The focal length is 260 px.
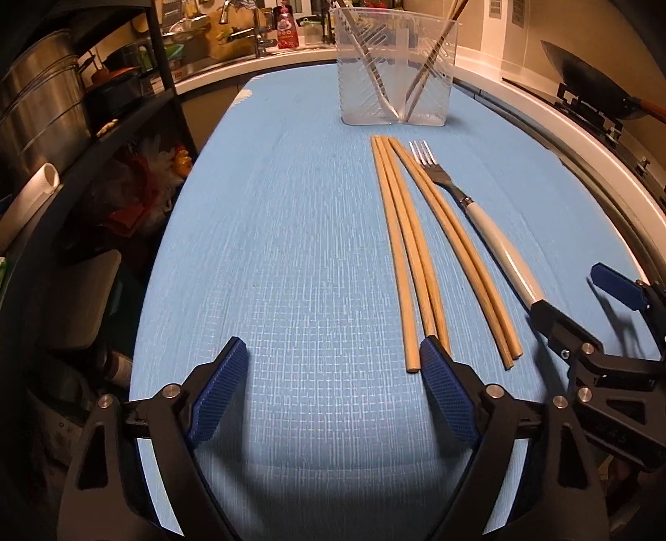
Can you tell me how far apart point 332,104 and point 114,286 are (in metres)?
0.525

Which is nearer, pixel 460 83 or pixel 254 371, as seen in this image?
pixel 254 371

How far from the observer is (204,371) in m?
0.082

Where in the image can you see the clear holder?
(395,67)

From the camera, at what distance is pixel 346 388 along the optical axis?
11.0 centimetres

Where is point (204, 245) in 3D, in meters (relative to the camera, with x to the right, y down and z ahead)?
(-0.094, -0.018, 0.170)

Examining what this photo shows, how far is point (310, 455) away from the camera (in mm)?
91

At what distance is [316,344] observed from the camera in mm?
124

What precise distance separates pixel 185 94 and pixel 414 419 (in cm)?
99.5

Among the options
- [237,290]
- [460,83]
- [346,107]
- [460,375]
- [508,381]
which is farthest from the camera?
[460,83]

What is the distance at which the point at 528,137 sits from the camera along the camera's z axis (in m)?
0.285

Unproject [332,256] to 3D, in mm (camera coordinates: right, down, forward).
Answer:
(0, -9, 157)

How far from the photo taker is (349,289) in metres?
0.142

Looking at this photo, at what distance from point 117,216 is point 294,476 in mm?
642

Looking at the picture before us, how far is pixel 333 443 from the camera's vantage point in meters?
0.094

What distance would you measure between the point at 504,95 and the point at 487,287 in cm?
50.5

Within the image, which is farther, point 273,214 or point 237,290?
point 273,214

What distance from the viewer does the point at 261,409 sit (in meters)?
0.104
